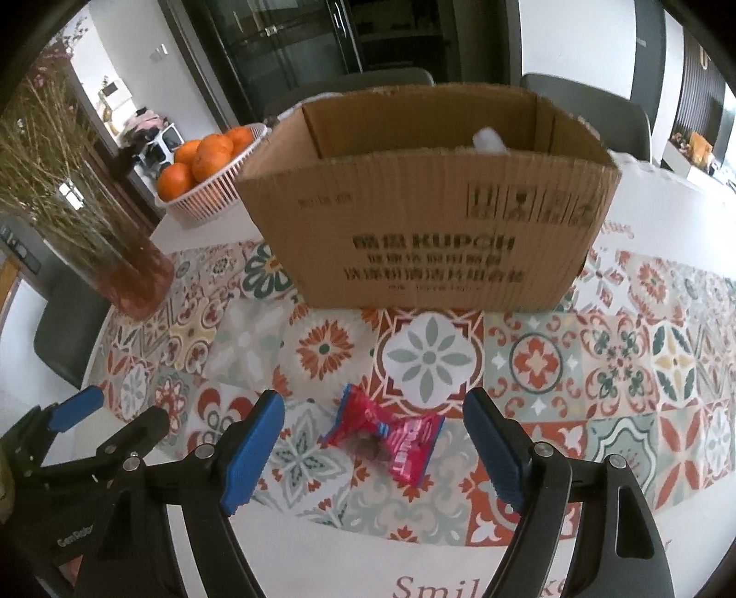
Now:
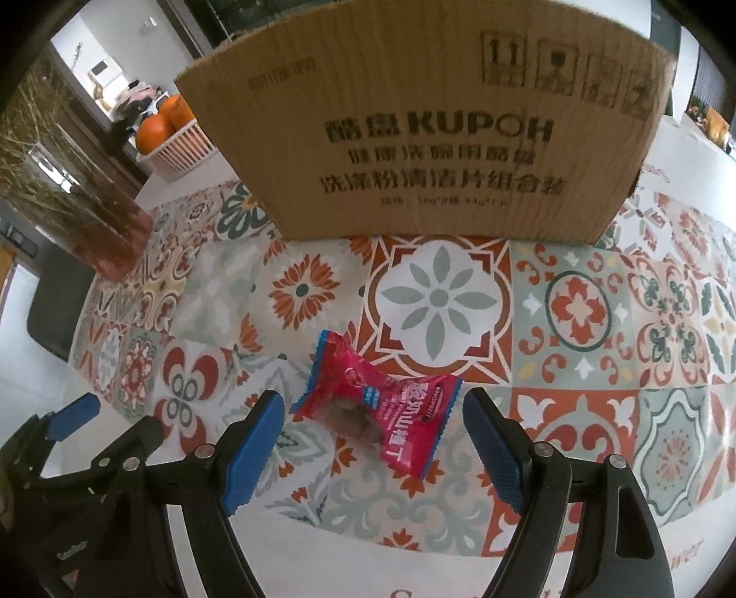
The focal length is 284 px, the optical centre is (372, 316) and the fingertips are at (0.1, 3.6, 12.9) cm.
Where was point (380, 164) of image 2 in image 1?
[390, 264]
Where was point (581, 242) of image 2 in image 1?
[541, 309]
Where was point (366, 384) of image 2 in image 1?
[379, 421]
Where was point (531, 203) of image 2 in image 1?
[499, 288]
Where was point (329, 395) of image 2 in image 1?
[350, 429]
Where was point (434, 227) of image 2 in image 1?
[427, 303]
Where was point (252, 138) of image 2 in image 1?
[295, 238]
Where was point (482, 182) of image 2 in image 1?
[462, 277]
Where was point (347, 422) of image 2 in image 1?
[364, 448]
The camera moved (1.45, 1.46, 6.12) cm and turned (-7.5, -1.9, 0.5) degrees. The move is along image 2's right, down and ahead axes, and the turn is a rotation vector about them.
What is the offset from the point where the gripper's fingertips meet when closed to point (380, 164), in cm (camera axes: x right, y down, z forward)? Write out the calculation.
Same point in image 1: (390, 264)
Lens distortion: too large to triangulate
Depth by eye ≈ 12.9 cm
Right of the camera ≈ 0.4 cm
Down from the camera ≈ -7.7 cm
Offset = (right, down, depth) - fingertips = (0.4, -7.7, 12.9) - (0.1, 3.6, 12.9) = (0.3, -11.3, 0.0) cm
Would closing now pinch that exact spot? no
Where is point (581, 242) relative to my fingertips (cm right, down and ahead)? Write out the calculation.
Same point in image 1: (541, 309)
Lens distortion: too large to triangulate
Depth by eye ≈ 14.8 cm
Right of the camera ≈ 14.0 cm
Down from the camera ≈ -5.0 cm
Offset = (right, down, depth) - fingertips = (14.0, -5.0, 14.8) - (0.1, 3.6, 12.9) = (13.9, -8.6, 1.9) cm
Would closing now pinch that exact spot? no
